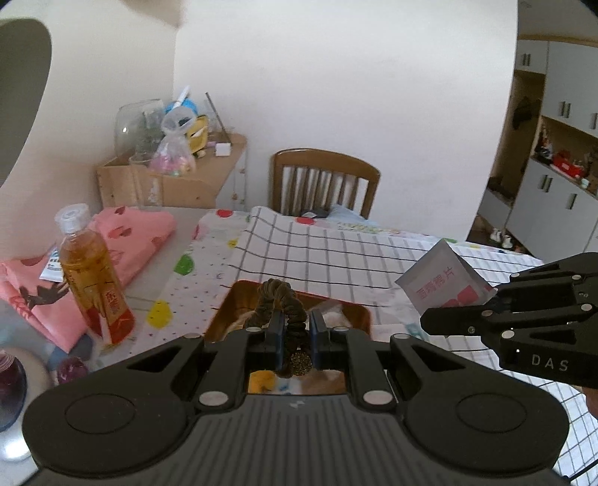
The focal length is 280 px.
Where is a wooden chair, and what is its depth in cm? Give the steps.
Location: (321, 180)
Opposite edges: (270, 180), (378, 185)
Size in the image = sqrt((378 - 270)^2 + (185 - 180)^2) = 108 px
Physical size ≈ 45.5 cm
Distance from the camera = focal length * physical size / size in the image = 280 * 45.5 / 108 = 118.0 cm
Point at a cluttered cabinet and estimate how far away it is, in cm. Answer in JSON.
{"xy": [168, 176], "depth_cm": 61.5}
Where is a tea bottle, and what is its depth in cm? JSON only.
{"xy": [92, 277], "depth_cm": 25.1}
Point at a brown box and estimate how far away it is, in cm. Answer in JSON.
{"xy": [221, 318], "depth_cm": 31.6}
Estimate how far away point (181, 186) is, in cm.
62.6
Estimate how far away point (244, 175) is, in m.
1.156
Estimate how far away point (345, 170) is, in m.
1.110
